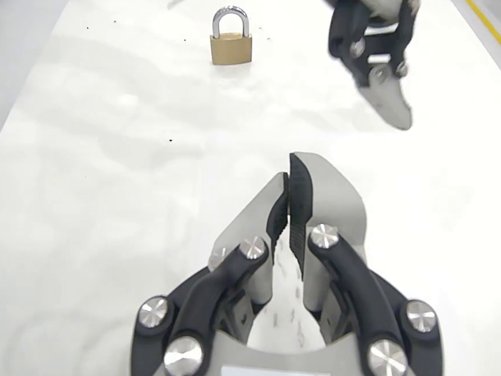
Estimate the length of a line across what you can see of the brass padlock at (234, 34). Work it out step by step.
True span ≈ 4.2 cm
Endpoints: (209, 37), (249, 33)
Span in pixels = √((249 - 209)² + (37 - 33)²) = 40 px
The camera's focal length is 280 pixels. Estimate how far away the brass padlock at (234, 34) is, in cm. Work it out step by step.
Depth = focal length × true span / span in pixels = 280 × 4.2 / 40 = 29.4 cm
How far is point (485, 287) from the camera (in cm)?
21.4
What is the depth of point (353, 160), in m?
0.26
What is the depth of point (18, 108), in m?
0.25
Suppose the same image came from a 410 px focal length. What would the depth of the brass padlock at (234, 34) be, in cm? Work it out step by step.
Depth = focal length × true span / span in pixels = 410 × 4.2 / 40 = 43.0 cm
